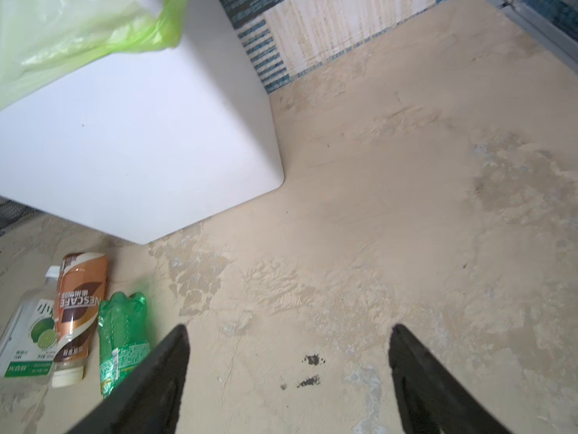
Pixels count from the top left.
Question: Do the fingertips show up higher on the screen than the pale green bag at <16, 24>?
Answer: Nope.

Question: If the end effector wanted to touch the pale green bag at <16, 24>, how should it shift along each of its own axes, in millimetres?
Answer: Left by 166 millimetres; up by 103 millimetres; forward by 130 millimetres.

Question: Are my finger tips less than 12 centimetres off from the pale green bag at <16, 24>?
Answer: nope

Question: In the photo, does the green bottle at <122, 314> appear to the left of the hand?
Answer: yep

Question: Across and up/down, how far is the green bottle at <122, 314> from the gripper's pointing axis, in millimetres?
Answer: Left by 204 millimetres; down by 183 millimetres.

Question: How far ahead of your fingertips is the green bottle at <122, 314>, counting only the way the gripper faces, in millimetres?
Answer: About 173 millimetres.

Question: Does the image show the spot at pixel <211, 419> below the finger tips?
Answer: Yep.

